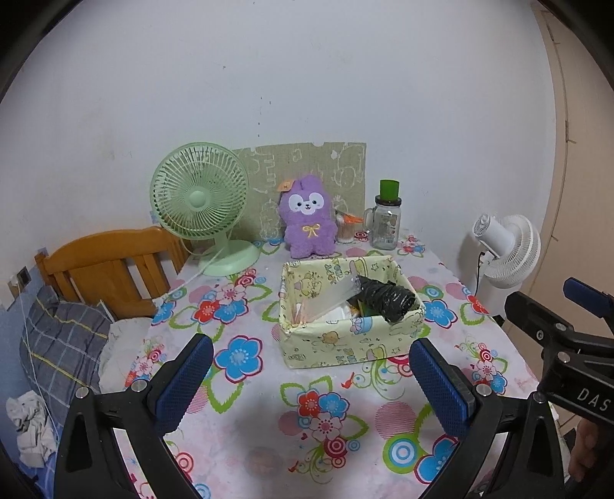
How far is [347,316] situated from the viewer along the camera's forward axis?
31.5 centimetres

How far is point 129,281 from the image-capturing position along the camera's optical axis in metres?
0.713

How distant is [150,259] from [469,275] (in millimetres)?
1300

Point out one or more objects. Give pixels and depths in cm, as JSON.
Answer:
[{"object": "yellow fabric box", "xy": [345, 334], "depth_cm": 28.3}, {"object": "purple plush bunny", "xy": [307, 219], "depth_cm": 58.5}, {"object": "green fan", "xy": [200, 204], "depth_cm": 41.7}, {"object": "desk", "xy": [246, 430], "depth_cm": 24.6}]

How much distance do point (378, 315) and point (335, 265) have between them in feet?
0.483

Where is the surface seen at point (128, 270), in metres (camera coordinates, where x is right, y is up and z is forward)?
(-0.680, -0.007, 0.698)

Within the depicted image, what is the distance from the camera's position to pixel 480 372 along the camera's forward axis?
11.02 inches

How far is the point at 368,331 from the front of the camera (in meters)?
0.285

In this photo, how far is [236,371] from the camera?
1.082 ft

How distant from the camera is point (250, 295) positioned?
1.614 feet

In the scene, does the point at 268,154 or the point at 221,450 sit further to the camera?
the point at 268,154

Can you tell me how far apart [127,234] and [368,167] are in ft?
2.630

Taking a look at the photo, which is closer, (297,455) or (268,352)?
(297,455)

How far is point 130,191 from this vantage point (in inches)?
22.40

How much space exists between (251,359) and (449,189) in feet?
2.643

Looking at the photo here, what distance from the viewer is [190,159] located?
37.9 centimetres

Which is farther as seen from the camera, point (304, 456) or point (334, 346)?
point (334, 346)

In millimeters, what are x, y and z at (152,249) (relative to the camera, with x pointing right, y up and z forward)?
(-511, 61, 645)
